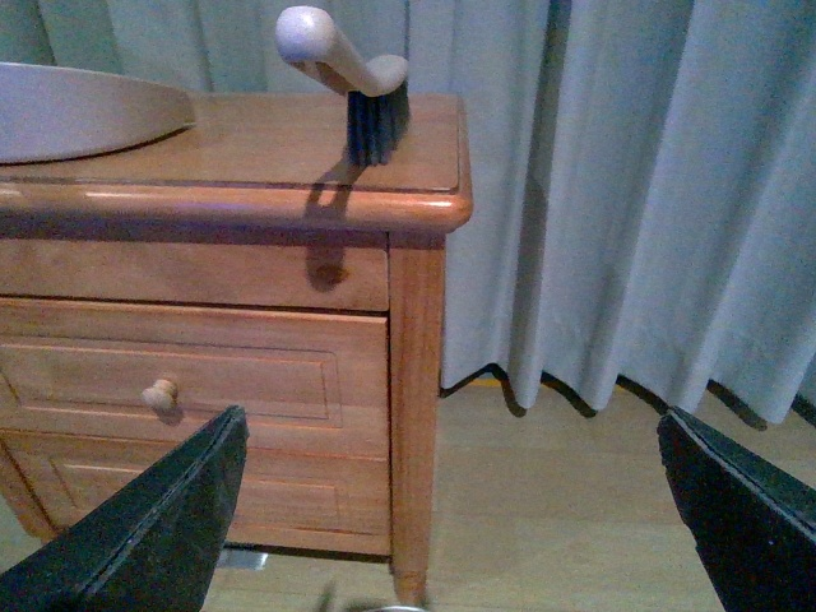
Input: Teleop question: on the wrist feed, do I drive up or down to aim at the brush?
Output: up
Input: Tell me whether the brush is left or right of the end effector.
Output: left
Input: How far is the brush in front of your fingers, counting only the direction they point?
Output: 16.8 cm
